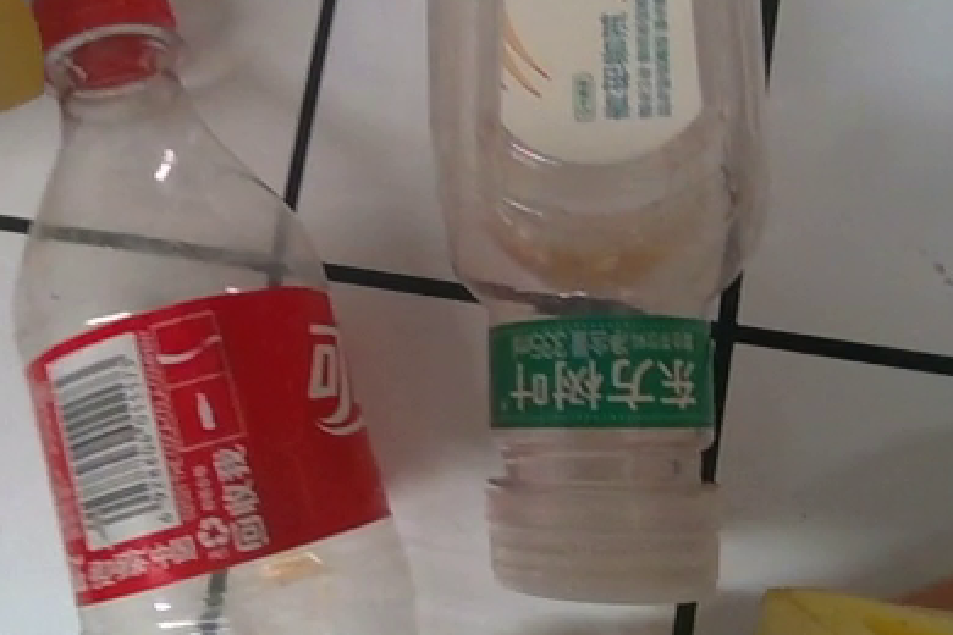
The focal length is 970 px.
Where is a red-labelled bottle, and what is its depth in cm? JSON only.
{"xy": [243, 584], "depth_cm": 15.7}
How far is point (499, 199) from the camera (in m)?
0.162
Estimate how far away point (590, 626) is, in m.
0.200
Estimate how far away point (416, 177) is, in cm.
22.2
